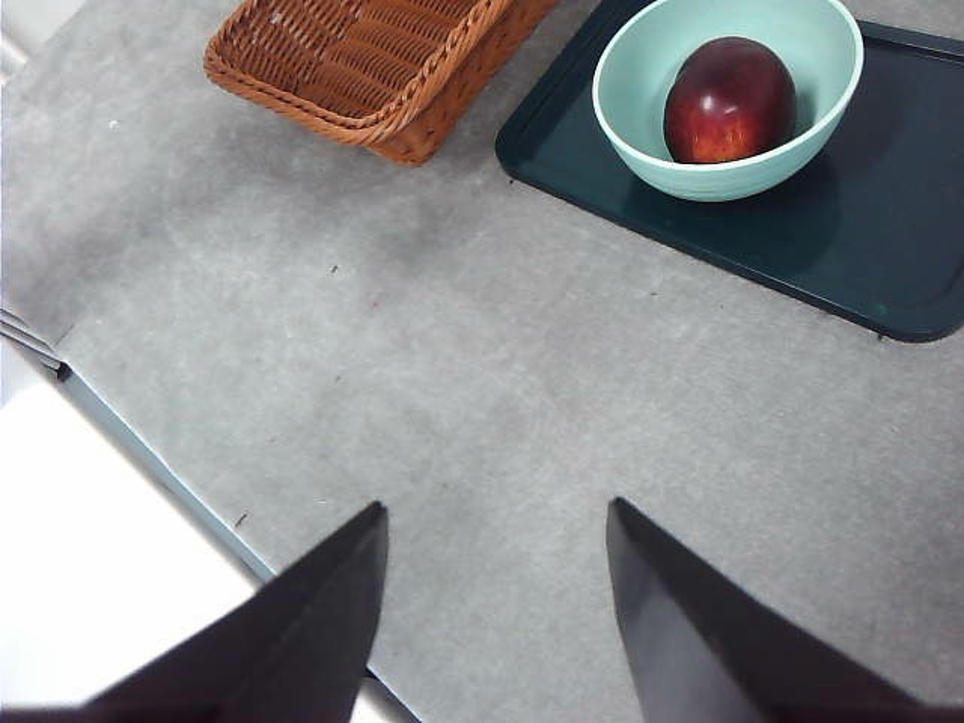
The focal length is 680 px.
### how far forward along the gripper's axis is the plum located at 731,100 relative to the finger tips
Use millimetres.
About 232 millimetres.

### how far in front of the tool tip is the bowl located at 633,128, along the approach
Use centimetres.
About 27.3 centimetres.

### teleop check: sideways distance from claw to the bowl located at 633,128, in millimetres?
Right by 73 millimetres.

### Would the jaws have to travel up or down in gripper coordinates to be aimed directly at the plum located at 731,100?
Up.

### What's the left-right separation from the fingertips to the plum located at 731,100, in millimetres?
Right by 109 millimetres.

